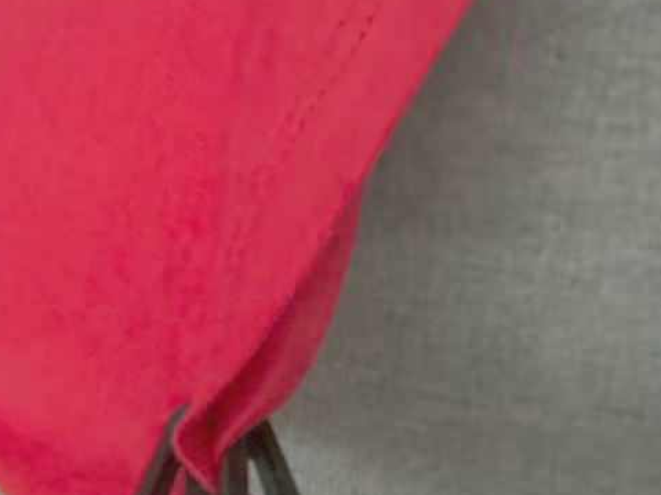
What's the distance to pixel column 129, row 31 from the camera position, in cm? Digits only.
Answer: 15.3
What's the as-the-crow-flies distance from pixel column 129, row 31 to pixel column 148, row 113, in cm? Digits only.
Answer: 1.8
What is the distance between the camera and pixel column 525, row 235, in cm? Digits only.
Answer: 13.9
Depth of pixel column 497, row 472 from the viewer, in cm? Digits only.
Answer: 14.0
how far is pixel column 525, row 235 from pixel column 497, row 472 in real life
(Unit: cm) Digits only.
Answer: 4.7
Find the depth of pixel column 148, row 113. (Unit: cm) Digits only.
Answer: 15.1
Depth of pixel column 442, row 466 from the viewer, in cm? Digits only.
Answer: 14.4
